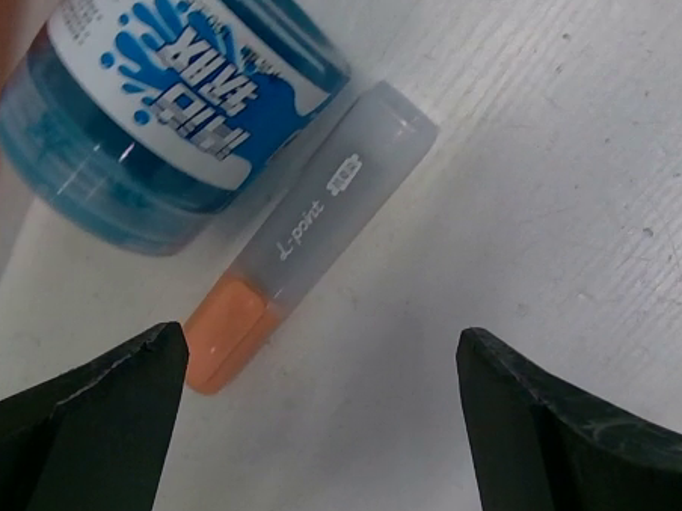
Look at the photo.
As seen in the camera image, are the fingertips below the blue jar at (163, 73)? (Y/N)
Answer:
Y
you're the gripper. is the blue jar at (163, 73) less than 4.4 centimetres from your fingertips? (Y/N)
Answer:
N
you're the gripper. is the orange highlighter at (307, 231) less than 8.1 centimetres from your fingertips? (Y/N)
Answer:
Y
